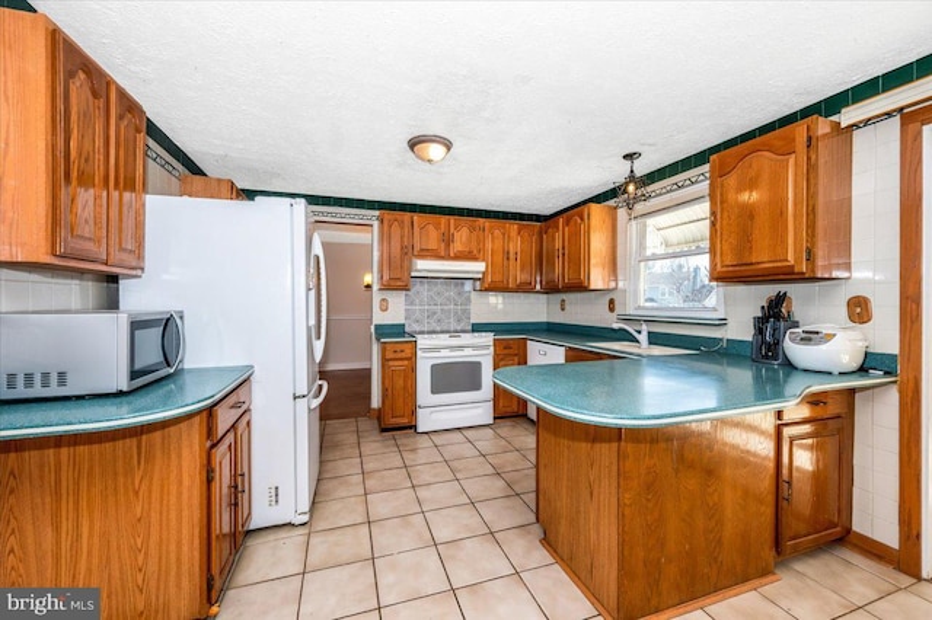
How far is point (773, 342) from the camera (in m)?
2.193
